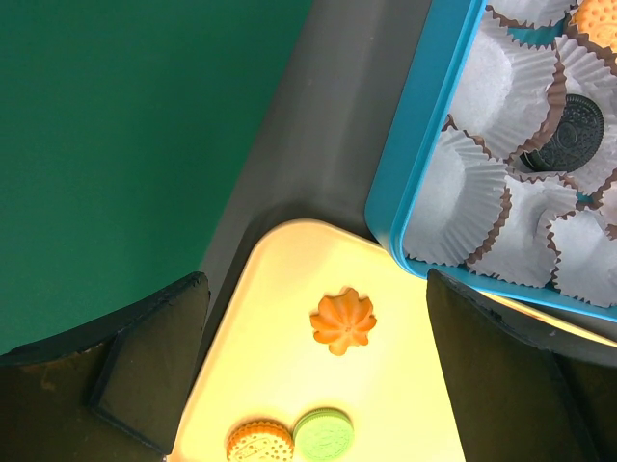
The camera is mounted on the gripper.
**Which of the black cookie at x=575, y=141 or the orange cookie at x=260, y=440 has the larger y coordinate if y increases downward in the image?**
the orange cookie

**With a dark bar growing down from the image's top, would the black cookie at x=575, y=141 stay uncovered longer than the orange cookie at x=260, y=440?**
no

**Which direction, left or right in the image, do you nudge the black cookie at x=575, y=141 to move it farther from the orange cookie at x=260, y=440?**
right

